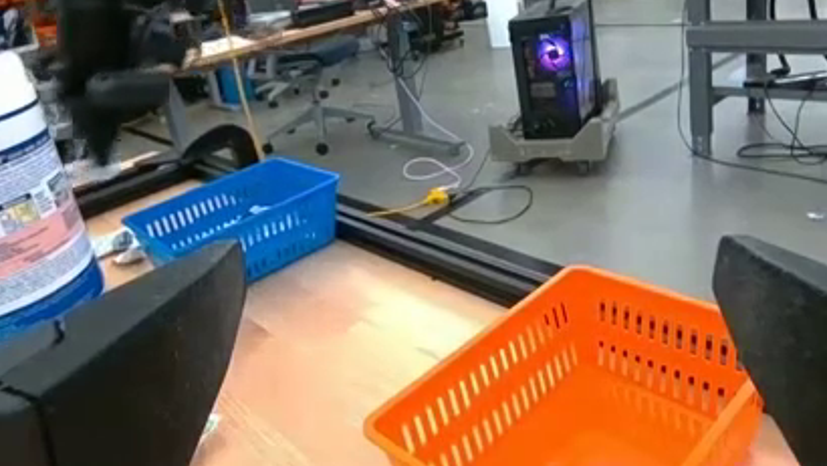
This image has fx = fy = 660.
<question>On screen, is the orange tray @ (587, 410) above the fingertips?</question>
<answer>No.</answer>
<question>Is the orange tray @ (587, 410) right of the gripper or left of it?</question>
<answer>For the orange tray @ (587, 410), it's right.</answer>
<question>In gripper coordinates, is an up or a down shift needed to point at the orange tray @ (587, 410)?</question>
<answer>Go down.</answer>
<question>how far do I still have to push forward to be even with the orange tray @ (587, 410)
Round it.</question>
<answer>Estimated 17 centimetres.</answer>
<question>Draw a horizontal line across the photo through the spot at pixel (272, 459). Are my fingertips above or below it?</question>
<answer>In the photo, the fingertips are above the spot at pixel (272, 459).</answer>
